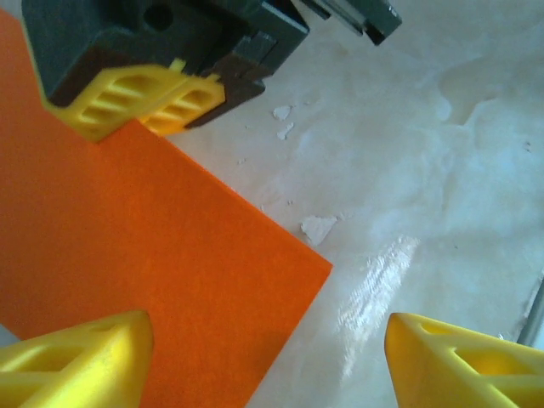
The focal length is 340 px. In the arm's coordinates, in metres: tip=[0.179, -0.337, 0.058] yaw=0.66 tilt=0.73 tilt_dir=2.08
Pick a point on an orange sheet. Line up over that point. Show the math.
Orange sheet: at (116, 225)
Spot straight below the gripper: (263, 325)
Gap right in the picture ≈ -0.053 m
Gap up in the picture ≈ 0.033 m
Picture right, in the arm's axes = (cos(yaw), sin(yaw)) = (cos(0.66), sin(0.66)) = (0.790, 0.613)
Picture up, in the arm's axes = (-sin(yaw), cos(yaw)) = (-0.613, 0.790)
Move = gap right × picture right + gap up × picture up = -0.053 × (0.790, 0.613) + 0.033 × (-0.613, 0.790) = (-0.062, -0.006) m
Target = tip + move = (0.179, -0.337) + (-0.062, -0.006) = (0.117, -0.343) m
Length of the move = √((-0.062)² + (-0.006)²) = 0.062 m
Lined up before the move (within 0.02 m)? 0.062 ≥ 0.02, so no
